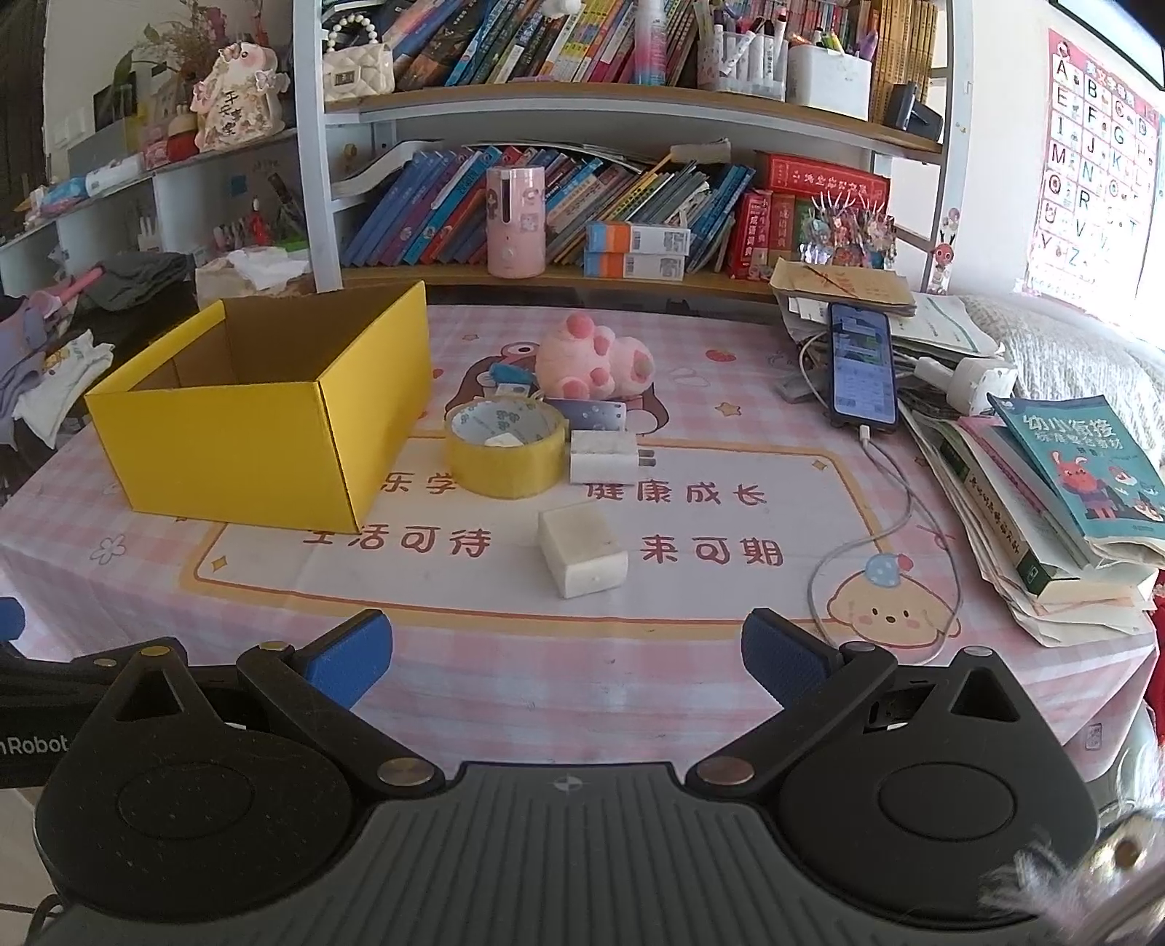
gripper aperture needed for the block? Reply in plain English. It measures about 1.7 in.
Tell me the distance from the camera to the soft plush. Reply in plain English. Maybe 18.3 in.
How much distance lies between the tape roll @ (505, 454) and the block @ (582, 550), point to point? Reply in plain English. Somewhere around 3.9 in.
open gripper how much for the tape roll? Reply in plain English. Around 3.5 in, I'd say.
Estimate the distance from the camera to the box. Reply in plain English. About 12.5 in.
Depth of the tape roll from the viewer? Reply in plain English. About 14.8 in from the camera.
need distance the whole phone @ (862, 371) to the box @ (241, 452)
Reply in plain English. Estimated: 22.1 in.
